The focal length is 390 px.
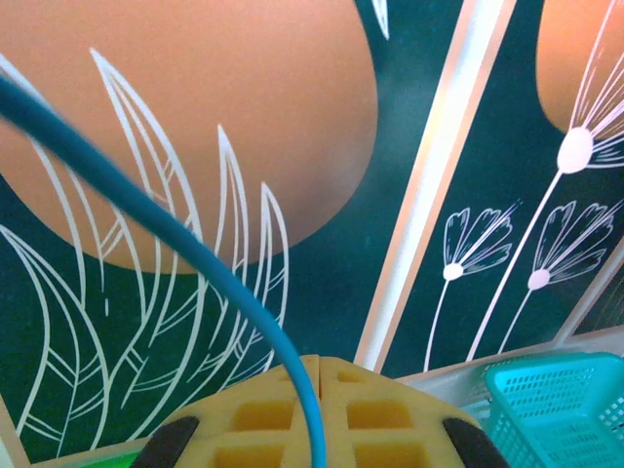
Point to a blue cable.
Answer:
(146, 207)

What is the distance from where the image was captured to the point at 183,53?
20.7 centimetres

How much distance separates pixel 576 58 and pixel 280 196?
0.26m

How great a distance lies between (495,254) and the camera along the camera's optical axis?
16.00 inches

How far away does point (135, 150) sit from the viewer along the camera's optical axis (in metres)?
0.23

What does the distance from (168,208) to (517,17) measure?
0.892 feet

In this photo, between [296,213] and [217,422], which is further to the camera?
[296,213]

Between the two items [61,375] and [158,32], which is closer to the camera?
[158,32]

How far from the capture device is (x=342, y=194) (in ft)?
0.97

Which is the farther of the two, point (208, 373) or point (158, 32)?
point (208, 373)

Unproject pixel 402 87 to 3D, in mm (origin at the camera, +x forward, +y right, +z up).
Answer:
(263, 63, 102)

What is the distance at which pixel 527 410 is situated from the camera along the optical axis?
1.859ft

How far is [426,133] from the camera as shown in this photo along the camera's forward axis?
29.1 cm

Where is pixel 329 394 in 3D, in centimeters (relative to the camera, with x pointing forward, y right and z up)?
(7.2, 0.4, -3.0)

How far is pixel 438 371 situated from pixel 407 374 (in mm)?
52

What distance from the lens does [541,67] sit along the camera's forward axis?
0.29 metres

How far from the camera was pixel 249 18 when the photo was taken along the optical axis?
20.9cm

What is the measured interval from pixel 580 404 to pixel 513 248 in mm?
373
